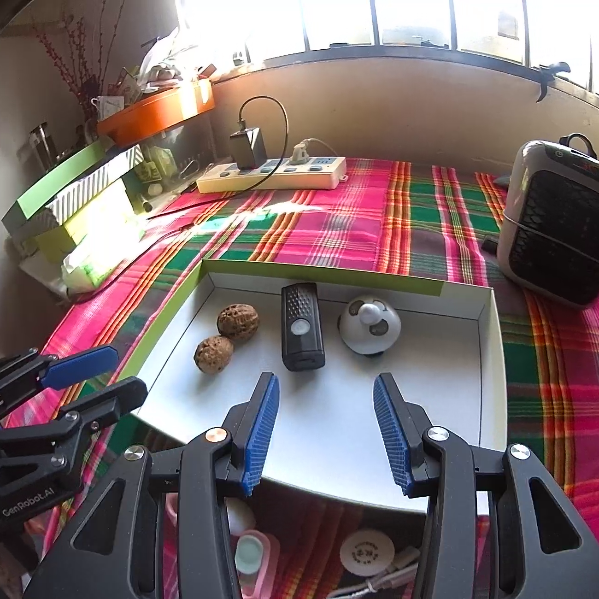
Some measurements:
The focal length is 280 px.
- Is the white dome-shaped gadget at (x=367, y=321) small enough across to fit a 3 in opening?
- Yes
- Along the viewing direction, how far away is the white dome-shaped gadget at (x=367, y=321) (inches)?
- Approximately 7.3 in
